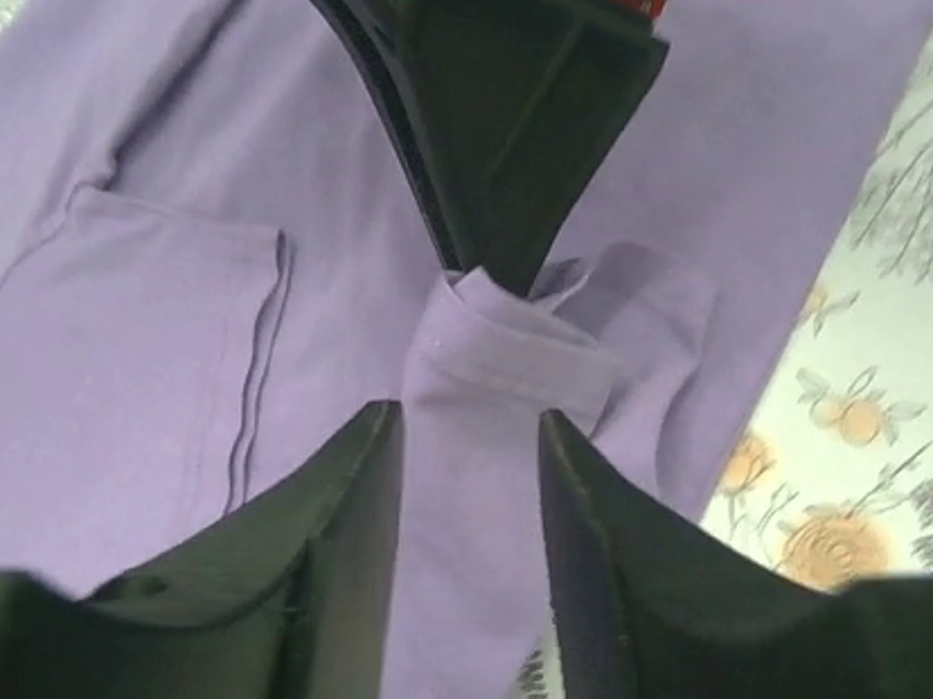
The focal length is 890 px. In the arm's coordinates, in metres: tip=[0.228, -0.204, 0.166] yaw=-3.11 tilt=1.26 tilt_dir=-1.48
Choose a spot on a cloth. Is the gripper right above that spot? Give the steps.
Cloth: at (136, 163)
Going straight down, the gripper lands at: (545, 537)
Offset right in the picture ≈ -0.160 m
Offset up in the picture ≈ 0.148 m
Picture right, in the arm's axes = (cos(yaw), sin(yaw)) = (cos(-3.11), sin(-3.11)) = (-1.000, -0.032)
Picture up, in the arm's axes = (-sin(yaw), cos(yaw)) = (0.032, -1.000)
Move = offset right × picture right + offset up × picture up = -0.160 × (-1.000, -0.032) + 0.148 × (0.032, -1.000) = (0.165, -0.143) m
Goal = tip + move = (0.228, -0.204) + (0.165, -0.143) = (0.393, -0.347) m
Distance to move = √(0.165² + (-0.143)²) = 0.218 m
Lined up (within 0.02 m)? 0.218 ≥ 0.02, so no
